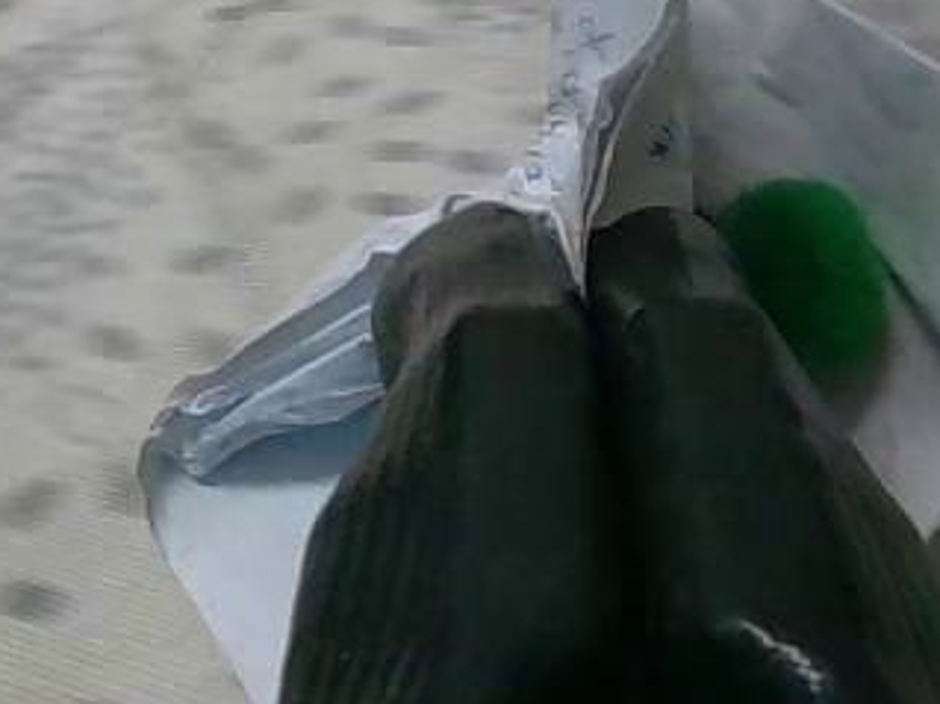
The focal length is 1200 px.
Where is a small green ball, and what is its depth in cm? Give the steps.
Location: (797, 237)
Edge pixels: (769, 182), (870, 372)
Size in the image = sqrt((870 - 769)^2 + (372 - 182)^2) = 215 px
True size: about 2.3 cm
Depth = focal length * true size / size in the image = 1200 * 2.3 / 215 = 12.8 cm
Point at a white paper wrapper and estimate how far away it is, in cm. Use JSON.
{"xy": [720, 95], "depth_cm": 13.1}
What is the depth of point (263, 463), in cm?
13.0
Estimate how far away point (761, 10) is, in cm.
13.2
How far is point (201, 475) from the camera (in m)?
0.132
